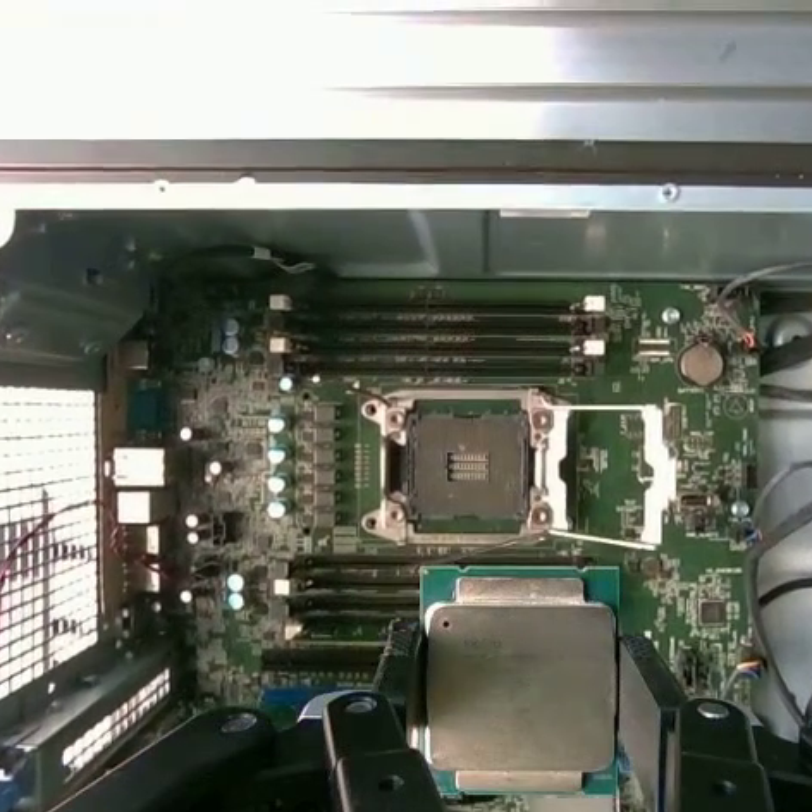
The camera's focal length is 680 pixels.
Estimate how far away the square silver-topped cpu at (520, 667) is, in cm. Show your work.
Real span ≈ 4.6 cm
Opposite edges: (520, 578), (520, 788)
Span in pixels = 788 - 578 = 210 px
Distance = focal length · real span / span in pixels = 680 · 4.6 / 210 = 14.9 cm
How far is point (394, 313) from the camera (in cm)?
33.8
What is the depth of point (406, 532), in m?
0.340
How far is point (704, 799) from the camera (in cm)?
8.4
